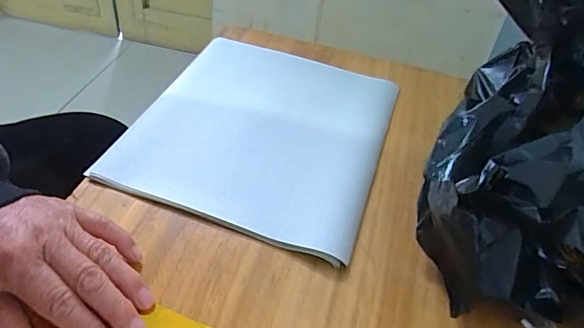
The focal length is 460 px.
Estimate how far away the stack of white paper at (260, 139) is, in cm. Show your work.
Endpoints: (85, 173), (350, 262)
Real span ≈ 27.0 cm
Apparent span = √((350 − 85)² + (262 − 173)²) = 280 px
Depth = focal length × real span / apparent span = 460 × 27.0 / 280 = 44.4 cm
